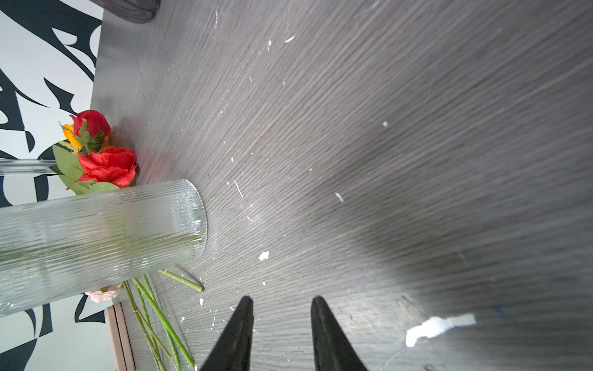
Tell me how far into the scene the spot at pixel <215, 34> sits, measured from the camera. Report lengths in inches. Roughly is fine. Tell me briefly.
The depth of the spot at pixel <215, 34> is 7 inches.
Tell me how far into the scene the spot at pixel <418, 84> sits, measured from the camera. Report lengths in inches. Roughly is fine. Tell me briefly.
The depth of the spot at pixel <418, 84> is 3 inches.
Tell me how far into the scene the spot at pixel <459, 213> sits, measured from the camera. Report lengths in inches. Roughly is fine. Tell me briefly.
The depth of the spot at pixel <459, 213> is 3 inches.
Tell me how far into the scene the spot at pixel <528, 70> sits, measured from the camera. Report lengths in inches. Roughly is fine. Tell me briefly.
The depth of the spot at pixel <528, 70> is 3 inches.
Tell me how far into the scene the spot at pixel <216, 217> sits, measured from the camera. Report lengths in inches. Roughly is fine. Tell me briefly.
The depth of the spot at pixel <216, 217> is 8 inches.
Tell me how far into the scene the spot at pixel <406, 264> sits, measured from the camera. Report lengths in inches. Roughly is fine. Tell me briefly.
The depth of the spot at pixel <406, 264> is 4 inches.
